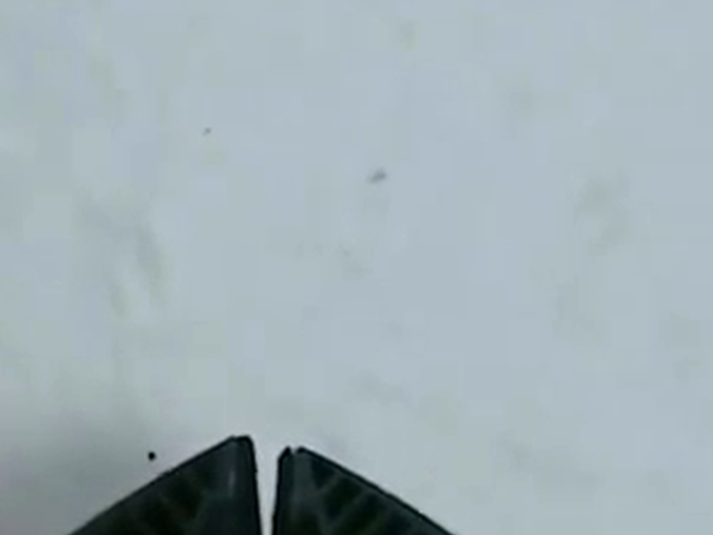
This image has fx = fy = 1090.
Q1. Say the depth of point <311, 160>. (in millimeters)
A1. 150 millimeters.

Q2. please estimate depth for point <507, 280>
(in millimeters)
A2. 152 millimeters.

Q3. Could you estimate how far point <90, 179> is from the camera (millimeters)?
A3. 146 millimeters.

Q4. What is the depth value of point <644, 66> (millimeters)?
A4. 156 millimeters.

